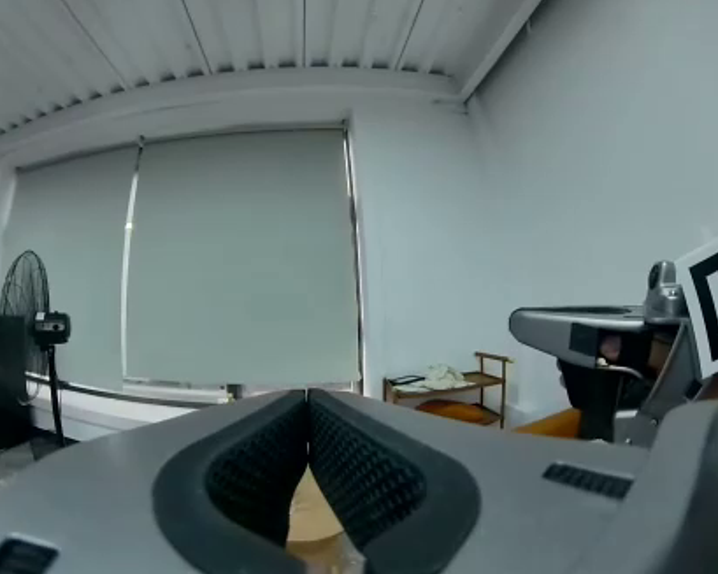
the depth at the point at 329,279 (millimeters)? 2080 mm or so.
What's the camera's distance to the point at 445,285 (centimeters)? 204.4 cm.
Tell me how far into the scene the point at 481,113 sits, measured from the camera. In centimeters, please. Around 211.0 cm.
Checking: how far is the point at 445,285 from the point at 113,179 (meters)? About 3.111 m, straight-line.
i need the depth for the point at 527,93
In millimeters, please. About 1630 mm from the camera.
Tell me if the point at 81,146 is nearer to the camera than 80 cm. Nope.
